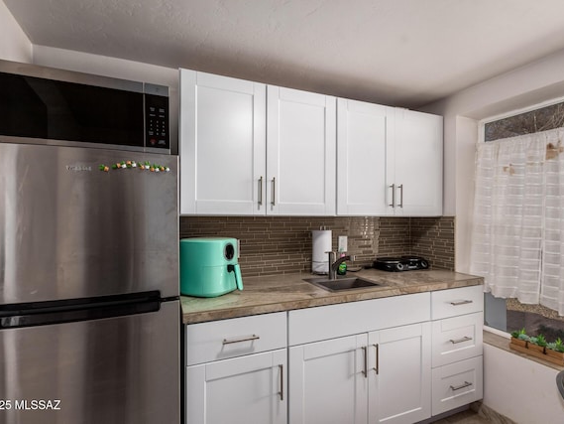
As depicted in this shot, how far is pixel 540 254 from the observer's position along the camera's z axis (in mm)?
2059

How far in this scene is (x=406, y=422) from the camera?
2.00m

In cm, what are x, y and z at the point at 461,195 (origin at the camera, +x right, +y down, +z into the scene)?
(145, -14, 253)

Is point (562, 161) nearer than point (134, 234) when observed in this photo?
No

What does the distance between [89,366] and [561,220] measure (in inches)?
103

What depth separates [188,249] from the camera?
5.91 ft

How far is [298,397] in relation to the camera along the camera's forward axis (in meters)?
1.71

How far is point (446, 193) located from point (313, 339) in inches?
66.5

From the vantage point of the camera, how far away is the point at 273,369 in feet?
5.45

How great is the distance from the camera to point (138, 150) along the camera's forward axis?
1.48 meters

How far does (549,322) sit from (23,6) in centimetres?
348

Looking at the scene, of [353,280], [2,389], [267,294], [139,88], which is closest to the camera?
[2,389]

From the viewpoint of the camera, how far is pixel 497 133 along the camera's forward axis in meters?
2.45

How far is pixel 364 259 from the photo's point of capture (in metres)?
2.74

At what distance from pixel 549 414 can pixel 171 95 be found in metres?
3.08

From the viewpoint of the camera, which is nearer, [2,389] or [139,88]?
[2,389]

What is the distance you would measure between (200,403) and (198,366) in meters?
0.18

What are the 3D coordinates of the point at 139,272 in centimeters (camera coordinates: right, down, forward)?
(-60, 26, 137)

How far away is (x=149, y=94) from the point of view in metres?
1.54

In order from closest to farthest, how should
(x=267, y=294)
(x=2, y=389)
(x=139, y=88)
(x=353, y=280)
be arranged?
1. (x=2, y=389)
2. (x=139, y=88)
3. (x=267, y=294)
4. (x=353, y=280)

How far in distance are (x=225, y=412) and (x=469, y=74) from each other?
2.55 meters

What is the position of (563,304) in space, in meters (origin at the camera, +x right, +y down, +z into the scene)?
(1.73, 0.57, 1.90)
